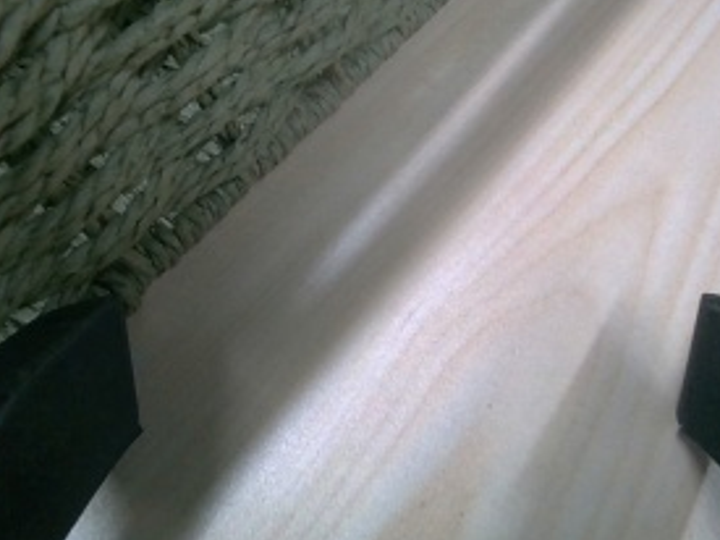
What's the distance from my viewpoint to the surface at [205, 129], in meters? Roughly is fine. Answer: 0.10
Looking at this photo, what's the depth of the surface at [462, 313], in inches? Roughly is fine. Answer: 4
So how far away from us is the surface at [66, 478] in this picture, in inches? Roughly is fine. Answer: 3
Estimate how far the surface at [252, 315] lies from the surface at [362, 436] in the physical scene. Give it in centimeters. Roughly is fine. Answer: 3
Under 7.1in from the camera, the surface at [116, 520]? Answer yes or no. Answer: Yes.
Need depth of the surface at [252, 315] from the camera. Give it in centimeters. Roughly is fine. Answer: 10
